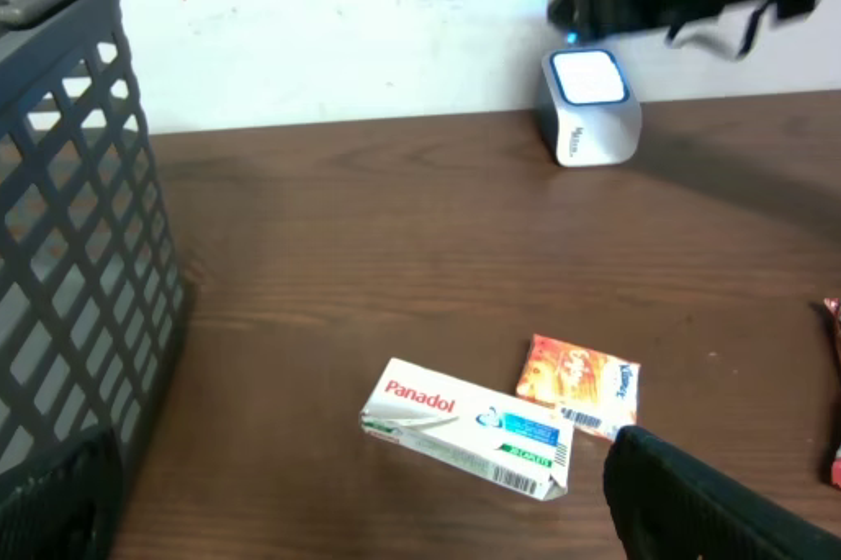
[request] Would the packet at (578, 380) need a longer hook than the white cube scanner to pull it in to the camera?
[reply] no
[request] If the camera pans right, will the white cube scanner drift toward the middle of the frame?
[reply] yes
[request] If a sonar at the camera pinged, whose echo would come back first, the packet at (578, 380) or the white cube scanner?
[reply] the packet
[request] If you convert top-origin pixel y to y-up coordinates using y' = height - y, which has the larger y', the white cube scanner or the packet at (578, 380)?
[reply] the white cube scanner
